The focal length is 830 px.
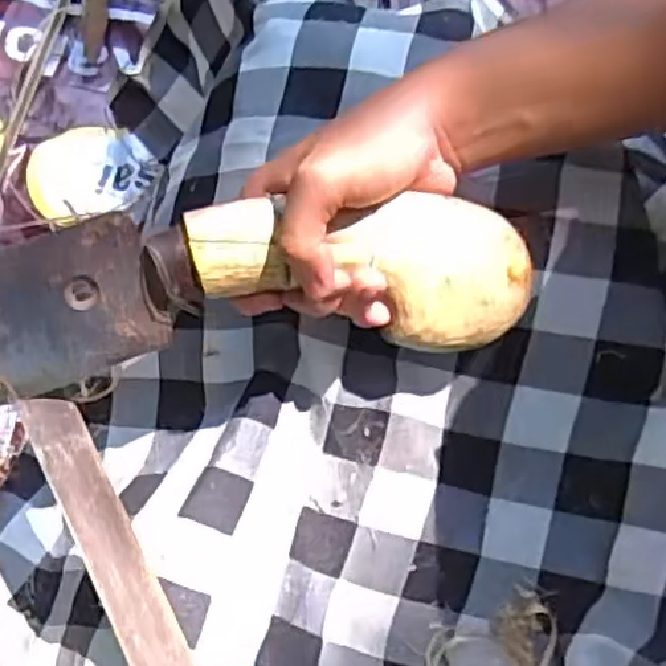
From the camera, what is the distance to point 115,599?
35.1cm

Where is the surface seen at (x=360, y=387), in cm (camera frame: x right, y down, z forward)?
(1.1, 2.7, 43.5)

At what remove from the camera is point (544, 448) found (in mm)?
447

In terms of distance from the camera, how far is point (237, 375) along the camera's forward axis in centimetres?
45.1

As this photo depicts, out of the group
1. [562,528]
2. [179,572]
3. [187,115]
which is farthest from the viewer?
[187,115]

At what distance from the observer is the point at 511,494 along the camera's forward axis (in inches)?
17.61

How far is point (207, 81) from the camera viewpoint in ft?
1.768

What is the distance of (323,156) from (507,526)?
0.214 meters

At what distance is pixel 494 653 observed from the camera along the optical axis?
421mm

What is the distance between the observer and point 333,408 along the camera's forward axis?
1.432 ft

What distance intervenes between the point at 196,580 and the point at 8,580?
0.133 meters

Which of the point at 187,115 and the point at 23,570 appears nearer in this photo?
the point at 23,570

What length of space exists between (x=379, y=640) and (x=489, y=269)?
0.600 ft

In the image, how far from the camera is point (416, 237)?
381 mm

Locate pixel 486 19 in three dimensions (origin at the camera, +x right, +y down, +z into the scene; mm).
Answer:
(90, -193, 527)

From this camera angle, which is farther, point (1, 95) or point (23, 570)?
point (1, 95)

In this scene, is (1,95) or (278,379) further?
(1,95)

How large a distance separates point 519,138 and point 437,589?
0.218 meters

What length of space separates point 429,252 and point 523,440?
0.122 metres

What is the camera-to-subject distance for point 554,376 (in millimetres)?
444

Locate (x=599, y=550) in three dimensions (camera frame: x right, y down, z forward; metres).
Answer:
(0.121, 0.102, 0.433)

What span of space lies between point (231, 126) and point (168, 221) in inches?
2.48

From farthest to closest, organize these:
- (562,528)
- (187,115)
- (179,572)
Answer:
(187,115), (562,528), (179,572)
